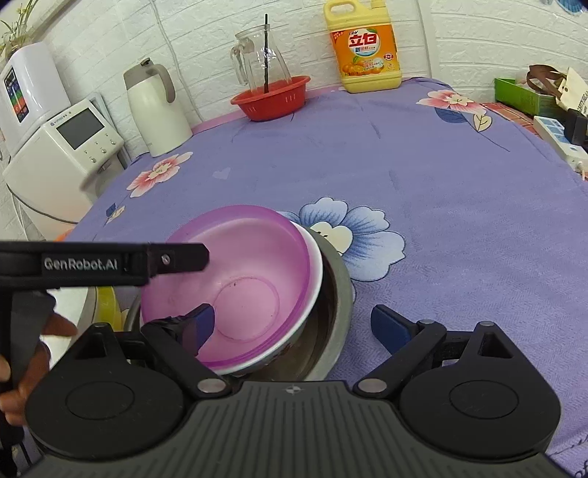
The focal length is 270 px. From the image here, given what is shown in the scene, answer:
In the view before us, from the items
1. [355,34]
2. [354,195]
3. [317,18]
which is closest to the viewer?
[354,195]

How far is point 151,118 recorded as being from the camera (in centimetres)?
56.9

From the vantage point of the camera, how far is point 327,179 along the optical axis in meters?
0.295

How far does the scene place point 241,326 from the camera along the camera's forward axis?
14.7cm

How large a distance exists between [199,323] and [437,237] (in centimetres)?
17.5

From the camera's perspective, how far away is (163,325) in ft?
0.287

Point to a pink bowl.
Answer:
(239, 272)

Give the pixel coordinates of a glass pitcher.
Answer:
[263,59]

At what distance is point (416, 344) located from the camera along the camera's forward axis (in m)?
0.075

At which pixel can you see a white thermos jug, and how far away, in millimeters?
[158, 110], 565 millimeters

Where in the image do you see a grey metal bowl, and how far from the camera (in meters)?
[340,313], 0.111 meters

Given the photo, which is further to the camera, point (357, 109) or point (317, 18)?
point (317, 18)

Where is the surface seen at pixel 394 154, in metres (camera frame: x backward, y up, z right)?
(-0.298, 0.102, 0.117)

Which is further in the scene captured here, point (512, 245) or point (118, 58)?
point (118, 58)

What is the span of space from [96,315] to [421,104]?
0.541 metres

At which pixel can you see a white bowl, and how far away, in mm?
(312, 279), 119 mm

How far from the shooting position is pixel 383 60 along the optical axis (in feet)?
1.603

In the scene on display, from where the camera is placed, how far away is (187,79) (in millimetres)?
627

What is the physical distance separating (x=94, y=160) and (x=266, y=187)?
61.7 centimetres

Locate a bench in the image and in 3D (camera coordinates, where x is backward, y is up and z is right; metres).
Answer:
(459, 206), at (-0.206, 0.030, 0.142)

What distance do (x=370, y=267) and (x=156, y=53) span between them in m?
0.797

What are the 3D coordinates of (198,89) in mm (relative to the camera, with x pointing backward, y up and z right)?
(-649, 422, -272)

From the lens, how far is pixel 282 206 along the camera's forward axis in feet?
0.918
